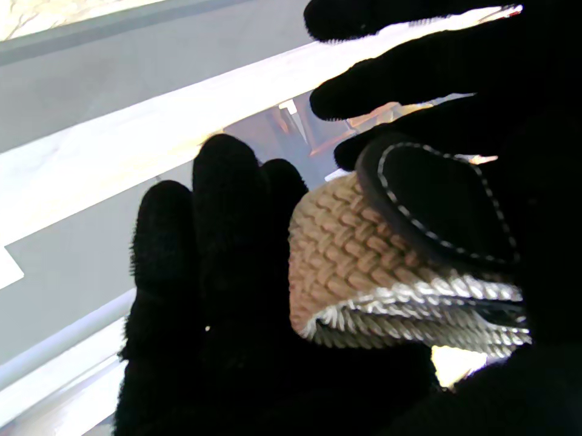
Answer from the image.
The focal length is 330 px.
less depth (the spot at column 136, row 44 vs the spot at column 178, row 255) - the spot at column 178, row 255
distance from camera to the spot at column 172, row 126 - 0.35m
Distance (the spot at column 14, row 60, the spot at column 142, row 152) - 0.12m
the spot at column 142, row 152 depth - 0.34m
